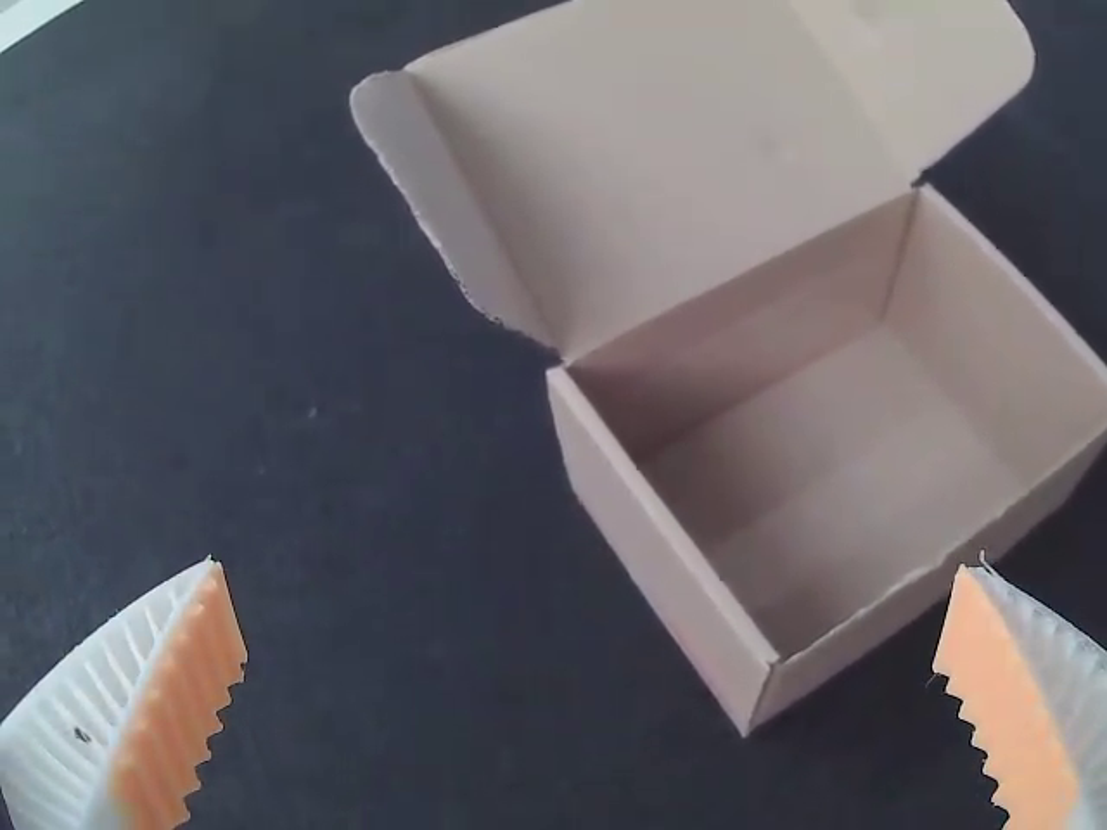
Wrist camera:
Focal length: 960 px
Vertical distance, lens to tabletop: 348 mm
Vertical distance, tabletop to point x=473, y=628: 0 mm
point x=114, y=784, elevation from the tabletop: 262 mm
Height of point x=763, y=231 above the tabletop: 93 mm
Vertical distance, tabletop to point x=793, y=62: 119 mm
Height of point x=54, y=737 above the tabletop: 261 mm
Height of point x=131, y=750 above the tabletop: 259 mm
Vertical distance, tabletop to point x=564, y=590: 0 mm
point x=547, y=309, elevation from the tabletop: 98 mm
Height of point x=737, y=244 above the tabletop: 93 mm
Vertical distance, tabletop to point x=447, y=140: 131 mm
